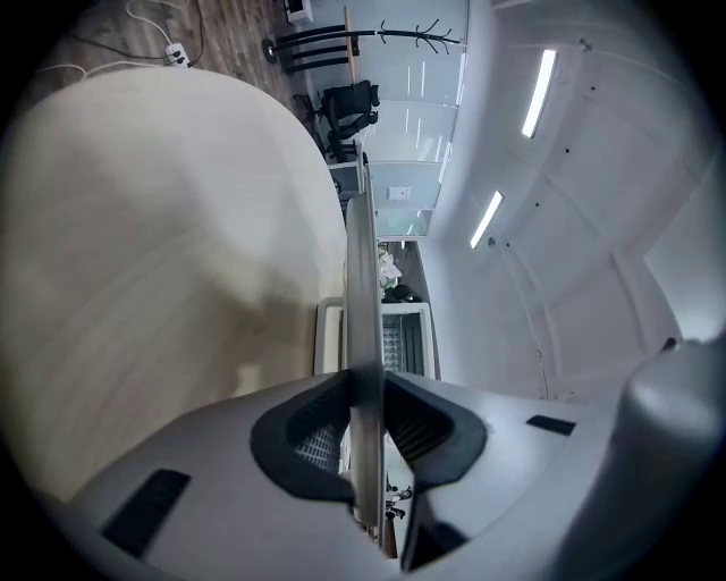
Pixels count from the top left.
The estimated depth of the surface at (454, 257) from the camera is 165.0 in.
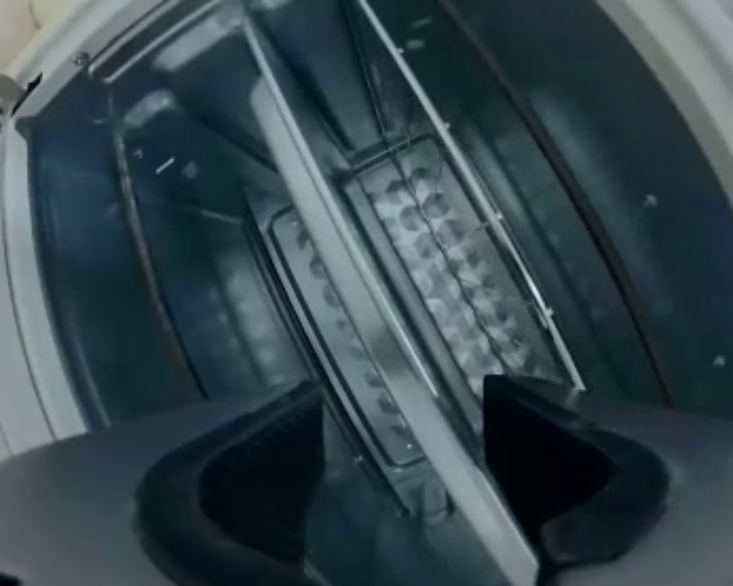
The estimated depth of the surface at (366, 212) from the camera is 11.6 in.
